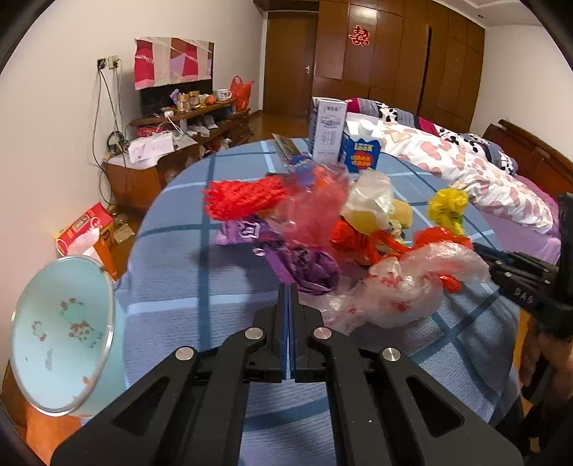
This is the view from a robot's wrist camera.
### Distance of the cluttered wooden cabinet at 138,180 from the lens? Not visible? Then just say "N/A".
100 centimeters

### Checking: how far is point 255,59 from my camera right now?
281 centimeters

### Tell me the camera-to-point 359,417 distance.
4 centimeters

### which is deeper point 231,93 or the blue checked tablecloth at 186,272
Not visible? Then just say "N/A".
Point 231,93

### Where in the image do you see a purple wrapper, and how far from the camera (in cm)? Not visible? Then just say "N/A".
308,268, 15 centimeters

